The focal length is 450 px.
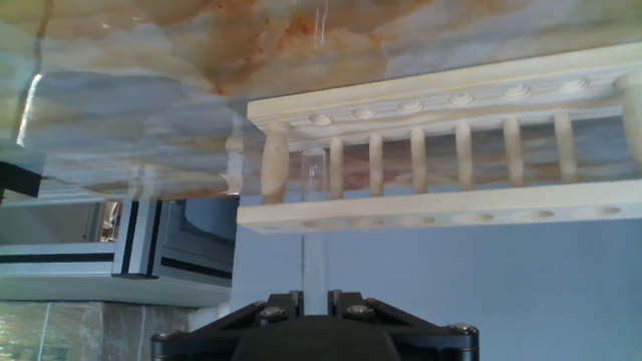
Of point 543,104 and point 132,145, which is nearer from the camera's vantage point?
point 543,104

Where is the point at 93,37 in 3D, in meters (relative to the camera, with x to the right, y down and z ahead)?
(-0.123, -0.074, 0.243)

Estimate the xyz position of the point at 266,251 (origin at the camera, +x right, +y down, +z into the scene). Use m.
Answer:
(-0.086, 0.111, 0.670)

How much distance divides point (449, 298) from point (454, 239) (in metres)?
0.078

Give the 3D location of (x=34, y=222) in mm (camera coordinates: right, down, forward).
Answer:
(-421, 67, 662)

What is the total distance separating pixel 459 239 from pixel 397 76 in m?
0.397

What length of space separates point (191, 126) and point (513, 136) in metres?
0.230

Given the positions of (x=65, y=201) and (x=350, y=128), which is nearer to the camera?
(x=350, y=128)

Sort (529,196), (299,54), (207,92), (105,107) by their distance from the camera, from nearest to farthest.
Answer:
(529,196) < (299,54) < (207,92) < (105,107)

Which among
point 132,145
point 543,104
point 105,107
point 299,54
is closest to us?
point 299,54

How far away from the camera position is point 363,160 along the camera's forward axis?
408 mm

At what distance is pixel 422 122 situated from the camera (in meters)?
0.299

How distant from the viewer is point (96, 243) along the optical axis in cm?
64.8

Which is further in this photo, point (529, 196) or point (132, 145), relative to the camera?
point (132, 145)

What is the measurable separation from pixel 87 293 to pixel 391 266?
831mm

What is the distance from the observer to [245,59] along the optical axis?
0.259 metres

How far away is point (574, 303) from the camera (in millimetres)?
560

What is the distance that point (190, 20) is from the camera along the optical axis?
0.227 meters

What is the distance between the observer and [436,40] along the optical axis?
238 mm

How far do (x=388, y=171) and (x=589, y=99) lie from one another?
19.7 cm

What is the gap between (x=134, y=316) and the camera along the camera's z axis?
1620 mm

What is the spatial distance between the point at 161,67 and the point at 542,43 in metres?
0.213

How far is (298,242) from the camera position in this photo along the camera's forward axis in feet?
2.166
